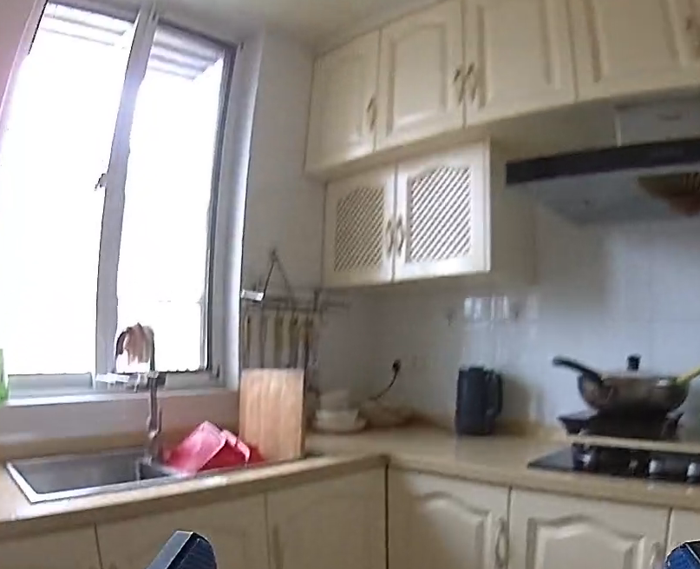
Query: what depth is pixel (245, 64) at
Result: 2.13 m
Query: Find the real distance, not the image one, between pixel (393, 150) and pixel (245, 64).
Result: 0.77 m
Query: How far back from the lens is pixel (393, 150)?
Result: 1.91 m
Query: Depth estimate for pixel (455, 238), please.
Result: 1.77 m
Query: For my depth test, please say which of pixel (350, 288) and pixel (25, 92) is the farther object.
Result: pixel (350, 288)
